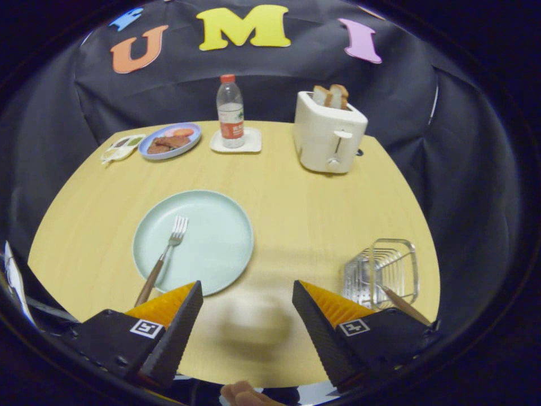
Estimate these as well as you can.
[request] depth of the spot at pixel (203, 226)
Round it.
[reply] Estimated at 30 cm.
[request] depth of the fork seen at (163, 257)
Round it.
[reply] Estimated at 23 cm.
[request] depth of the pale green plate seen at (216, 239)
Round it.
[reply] Estimated at 28 cm.
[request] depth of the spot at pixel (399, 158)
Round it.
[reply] Estimated at 76 cm.
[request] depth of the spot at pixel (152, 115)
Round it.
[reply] Estimated at 62 cm.
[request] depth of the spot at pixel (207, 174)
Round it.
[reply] Estimated at 40 cm.
